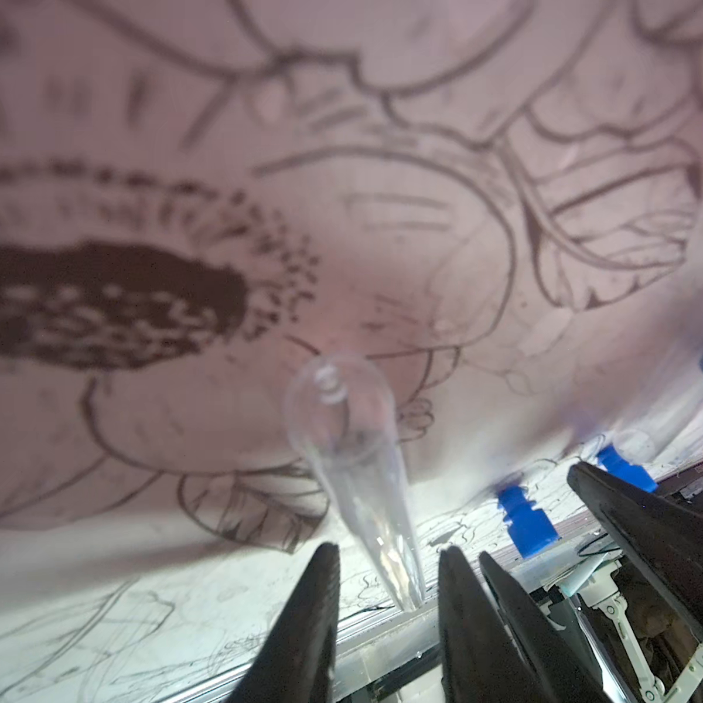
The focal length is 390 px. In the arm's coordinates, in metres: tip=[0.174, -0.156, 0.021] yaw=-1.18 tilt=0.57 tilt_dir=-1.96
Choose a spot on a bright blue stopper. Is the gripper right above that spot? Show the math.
Bright blue stopper: pixel (534, 533)
Going straight down, the gripper lands at: (372, 514)
Error right in the picture ~ 0.053 m
Error up in the picture ~ -0.040 m
Picture right, in the arm's axes = (cos(yaw), sin(yaw)) = (cos(-1.18), sin(-1.18)) = (0.381, -0.925)
Picture up, in the arm's axes = (-sin(yaw), cos(yaw)) = (0.925, 0.381)
Move = error right * picture right + error up * picture up = 0.053 * (0.381, -0.925) + (-0.040) * (0.925, 0.381) = (-0.017, -0.064) m
Target = tip + move = (0.174, -0.156) + (-0.017, -0.064) = (0.157, -0.220) m
Distance to move = sqrt((-0.017)**2 + (-0.064)**2) = 0.066 m
Lined up (within 0.02 m)? 0.066 >= 0.02, so no
